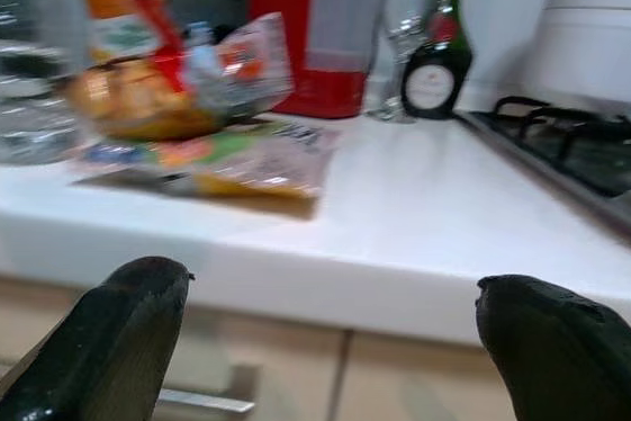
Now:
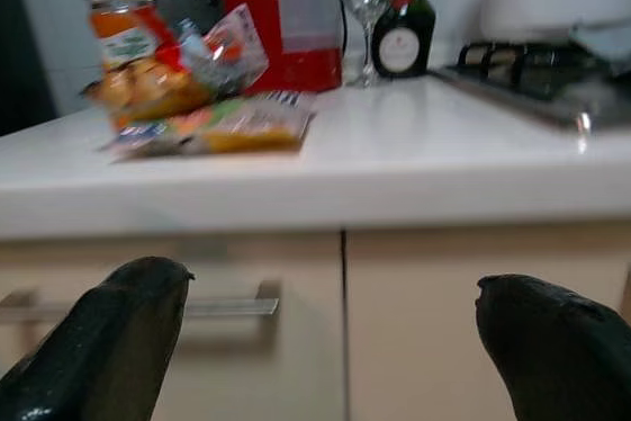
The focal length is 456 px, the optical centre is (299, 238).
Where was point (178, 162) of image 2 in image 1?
[157, 201]
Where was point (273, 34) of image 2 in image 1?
[297, 47]
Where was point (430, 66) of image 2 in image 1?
[457, 109]
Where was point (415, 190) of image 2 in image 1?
[454, 304]
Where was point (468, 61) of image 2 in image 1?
[502, 113]
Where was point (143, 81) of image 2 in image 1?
[130, 93]
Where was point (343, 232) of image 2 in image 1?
[350, 331]
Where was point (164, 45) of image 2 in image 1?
[166, 50]
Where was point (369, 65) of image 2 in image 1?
[396, 98]
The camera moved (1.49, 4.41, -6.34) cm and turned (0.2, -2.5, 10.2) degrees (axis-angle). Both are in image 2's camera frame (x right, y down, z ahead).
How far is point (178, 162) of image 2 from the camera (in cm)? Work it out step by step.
In image 1: (157, 201)
Lens distortion: small
With the camera's turn undone = (157, 201) rotated by (-0.2, 2.5, -10.2) degrees = (174, 227)
Shift in y = 227 - 162 = 65 px
Pixels from centre = 227 - 238 = -11 px
Depth = (focal length × move down - pixels from centre × move ahead) / shift = (456 × 4.41 - (-11) × (-6.34)) / 65 = (2010.96 - 69.74) / 65 = 1941.22 / 65 = 29.9 cm
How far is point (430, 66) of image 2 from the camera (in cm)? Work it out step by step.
In image 1: (457, 109)
Lens distortion: small
With the camera's turn undone = (457, 109) rotated by (-0.2, 2.5, -10.2) degrees = (454, 81)
Shift in x = 454 - 430 = 24 px
Pixels from centre = 454 - 299 = 155 px
Depth = (focal length × move right - pixels from centre × move ahead) / shift = (456 × 1.49 - 155 × (-6.34)) / 24 = (679.44 - (-982.7)) / 24 = 1662.14 / 24 = 69.3 cm
